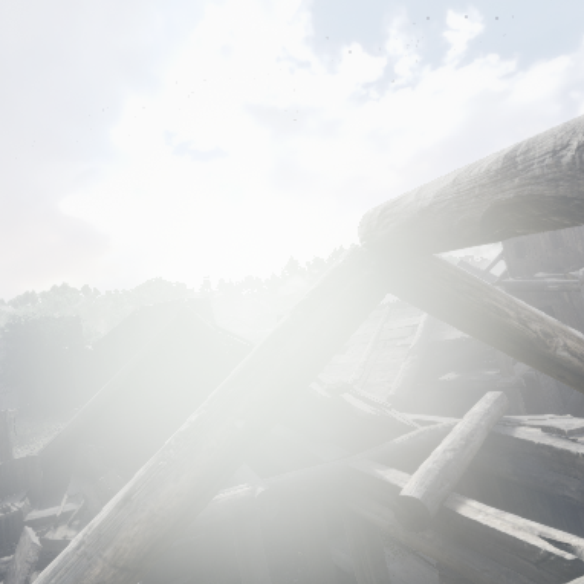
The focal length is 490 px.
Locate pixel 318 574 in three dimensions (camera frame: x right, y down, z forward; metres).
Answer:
(0.47, 5.83, 10.95)

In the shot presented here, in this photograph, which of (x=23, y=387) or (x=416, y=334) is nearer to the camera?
(x=416, y=334)

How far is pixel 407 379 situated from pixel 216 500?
408 inches

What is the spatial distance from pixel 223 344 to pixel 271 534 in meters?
5.19

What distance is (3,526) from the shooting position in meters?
7.34

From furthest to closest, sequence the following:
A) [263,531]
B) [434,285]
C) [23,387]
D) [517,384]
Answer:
[23,387]
[517,384]
[263,531]
[434,285]

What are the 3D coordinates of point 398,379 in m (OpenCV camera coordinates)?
(3.37, 2.79, 16.87)

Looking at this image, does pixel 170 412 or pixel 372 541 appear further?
pixel 170 412

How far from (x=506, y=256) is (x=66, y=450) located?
86.5 feet

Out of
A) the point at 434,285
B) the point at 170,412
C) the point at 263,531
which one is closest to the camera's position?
the point at 434,285

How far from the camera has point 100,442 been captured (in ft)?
37.3

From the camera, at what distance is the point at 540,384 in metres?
19.0

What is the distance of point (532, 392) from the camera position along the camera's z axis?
62.4ft

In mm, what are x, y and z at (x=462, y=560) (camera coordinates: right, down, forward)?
(1910, 3052, 6214)

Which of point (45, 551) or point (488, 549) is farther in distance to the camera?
point (45, 551)

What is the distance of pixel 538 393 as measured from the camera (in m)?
18.9

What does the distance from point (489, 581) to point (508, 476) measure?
10.9 ft

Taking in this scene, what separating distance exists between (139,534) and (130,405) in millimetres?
9483

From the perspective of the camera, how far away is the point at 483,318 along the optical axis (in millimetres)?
3910

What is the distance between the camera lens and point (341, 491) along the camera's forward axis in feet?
28.7

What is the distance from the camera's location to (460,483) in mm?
10084

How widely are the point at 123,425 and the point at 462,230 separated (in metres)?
10.8

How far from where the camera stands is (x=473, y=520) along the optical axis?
5.96 m
